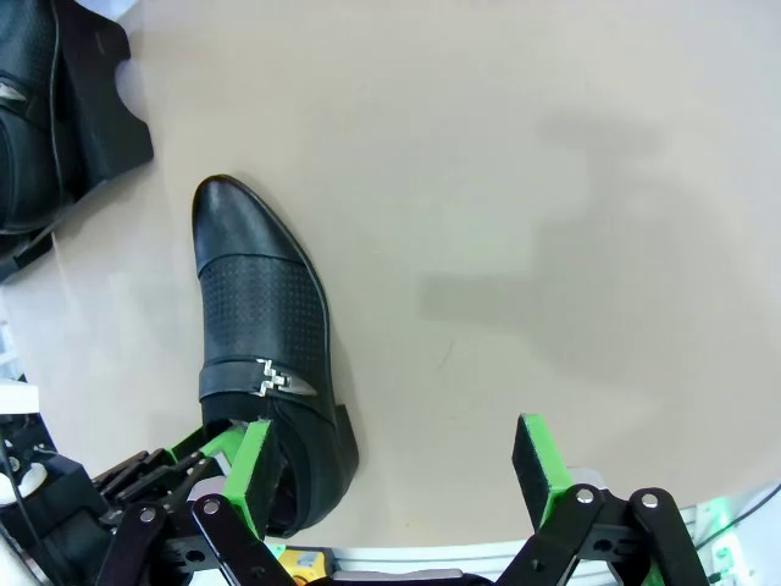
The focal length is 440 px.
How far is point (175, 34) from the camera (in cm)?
32.0
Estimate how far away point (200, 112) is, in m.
0.331
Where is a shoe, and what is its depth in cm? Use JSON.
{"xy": [266, 347], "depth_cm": 29.2}
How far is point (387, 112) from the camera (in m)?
0.287
